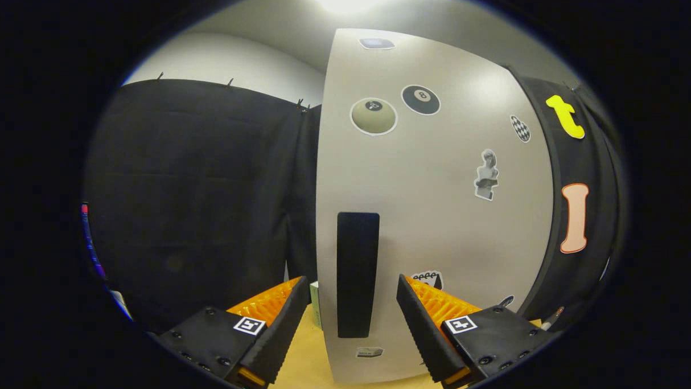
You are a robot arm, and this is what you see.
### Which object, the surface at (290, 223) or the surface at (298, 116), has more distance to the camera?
the surface at (298, 116)

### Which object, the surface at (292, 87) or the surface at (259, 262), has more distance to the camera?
the surface at (292, 87)

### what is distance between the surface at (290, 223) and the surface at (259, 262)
30cm

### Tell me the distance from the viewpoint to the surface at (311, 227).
92cm

